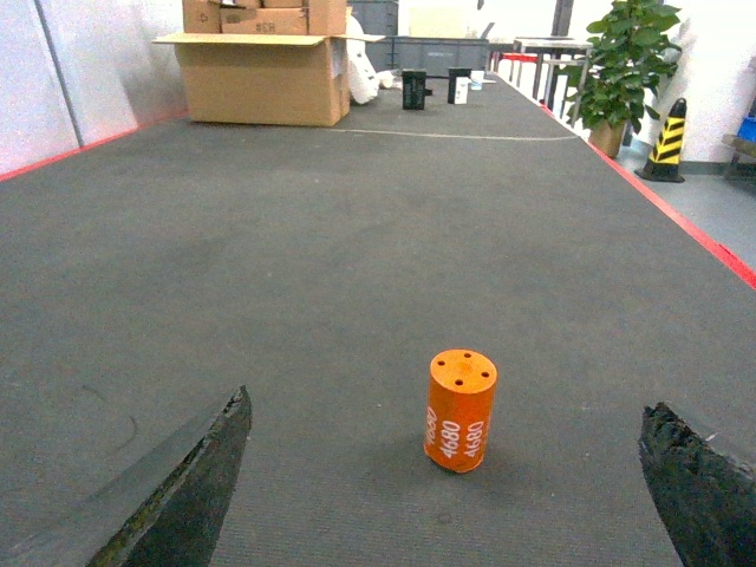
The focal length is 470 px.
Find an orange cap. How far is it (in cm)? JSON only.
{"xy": [460, 409], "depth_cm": 30.7}
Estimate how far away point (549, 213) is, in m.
0.829
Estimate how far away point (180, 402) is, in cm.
39.8
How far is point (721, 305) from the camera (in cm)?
56.0
